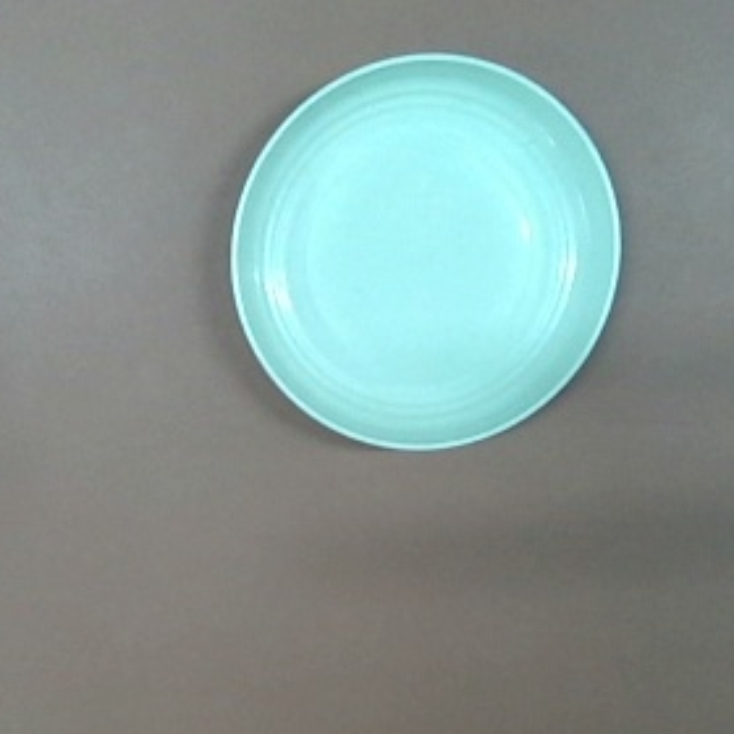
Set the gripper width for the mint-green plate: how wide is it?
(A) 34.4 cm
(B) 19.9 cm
B
